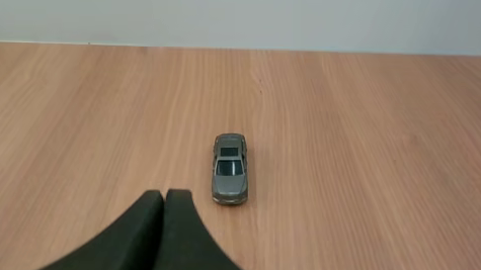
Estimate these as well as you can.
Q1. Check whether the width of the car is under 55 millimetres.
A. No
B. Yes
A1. B

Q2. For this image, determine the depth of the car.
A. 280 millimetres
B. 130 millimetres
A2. A

